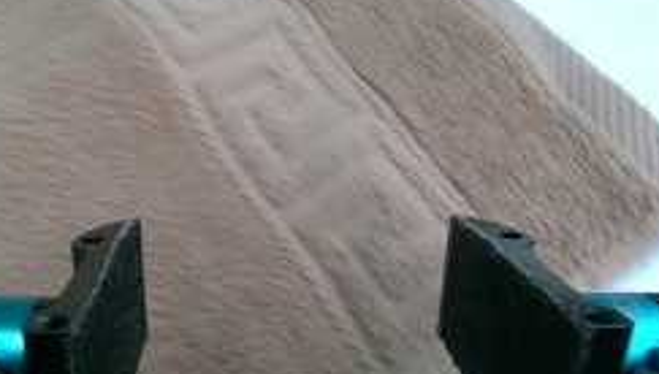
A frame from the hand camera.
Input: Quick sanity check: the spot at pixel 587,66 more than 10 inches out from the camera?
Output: No
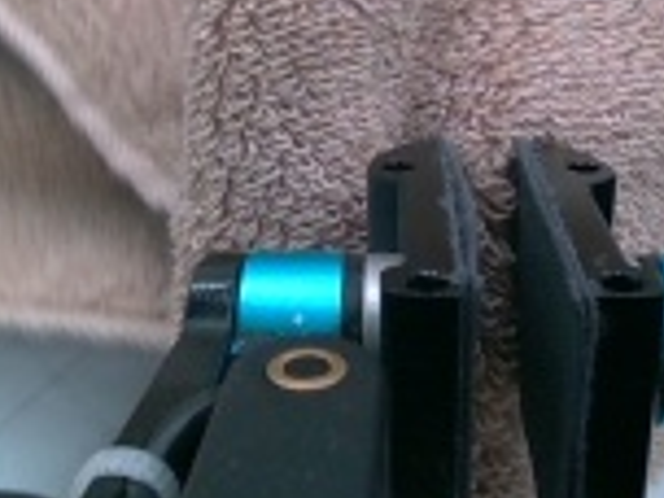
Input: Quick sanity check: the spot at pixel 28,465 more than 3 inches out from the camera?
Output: Yes
